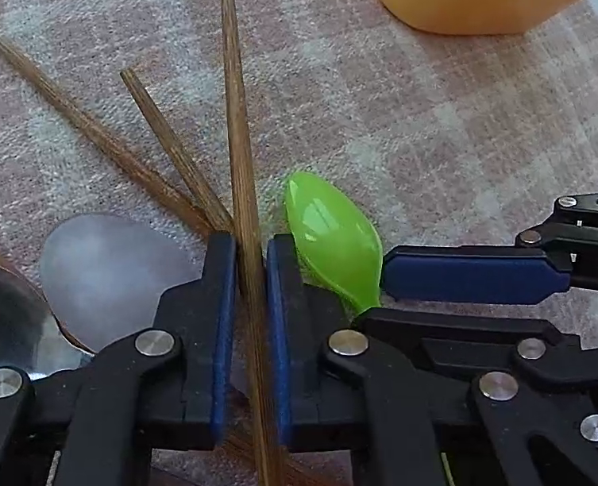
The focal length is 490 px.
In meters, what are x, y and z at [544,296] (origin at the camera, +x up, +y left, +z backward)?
(-0.020, -0.076, -0.139)

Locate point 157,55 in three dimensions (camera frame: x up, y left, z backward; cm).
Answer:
(5.8, 4.4, -14.1)

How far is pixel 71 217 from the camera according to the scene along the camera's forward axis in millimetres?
124

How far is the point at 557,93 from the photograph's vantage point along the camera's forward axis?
22.8 cm

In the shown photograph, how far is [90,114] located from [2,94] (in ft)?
0.092

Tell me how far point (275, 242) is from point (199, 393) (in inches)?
1.96

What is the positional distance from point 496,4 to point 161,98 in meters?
0.138

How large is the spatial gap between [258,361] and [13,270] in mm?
68

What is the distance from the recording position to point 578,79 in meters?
0.241

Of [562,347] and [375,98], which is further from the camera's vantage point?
[375,98]

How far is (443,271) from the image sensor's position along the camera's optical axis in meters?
0.147

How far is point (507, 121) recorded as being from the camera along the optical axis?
20.3cm

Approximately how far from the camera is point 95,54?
0.434 ft

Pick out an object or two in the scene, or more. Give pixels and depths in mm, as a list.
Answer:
- pale spoon (118, 272): 126 mm
- wooden chopstick (241, 130): 141 mm

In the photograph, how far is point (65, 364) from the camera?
10.9 centimetres

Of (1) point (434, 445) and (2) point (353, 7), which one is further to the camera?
(2) point (353, 7)

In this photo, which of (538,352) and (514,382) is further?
(538,352)

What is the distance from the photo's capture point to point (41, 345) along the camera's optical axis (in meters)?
0.107
